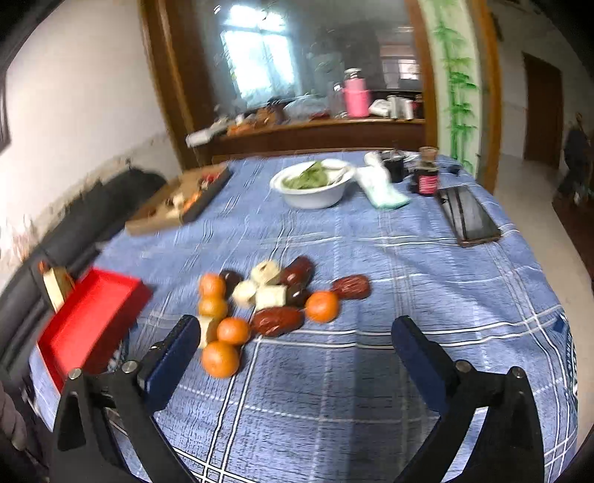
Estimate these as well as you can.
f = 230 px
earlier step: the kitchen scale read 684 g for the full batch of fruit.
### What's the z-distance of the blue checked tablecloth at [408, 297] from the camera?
approximately 0.214 m

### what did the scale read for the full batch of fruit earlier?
it read 684 g.

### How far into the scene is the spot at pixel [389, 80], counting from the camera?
approximately 0.638 m

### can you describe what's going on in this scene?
a table with a blue checked cloth has a cluster of small orange fruits, brown date-like pieces and pale chunks in the middle. around them are a bowl, a cardboard box, a red tray, a few jars and a dark phone-like slab. two dark gripper fingers reach in from the bottom, and there's a mirror and a dark couch in the background.

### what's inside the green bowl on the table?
the bowl is actually white, and it has something green and leafy in it.

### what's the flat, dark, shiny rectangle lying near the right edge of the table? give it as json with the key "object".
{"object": "phone"}

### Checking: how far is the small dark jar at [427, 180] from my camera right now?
approximately 0.348 m

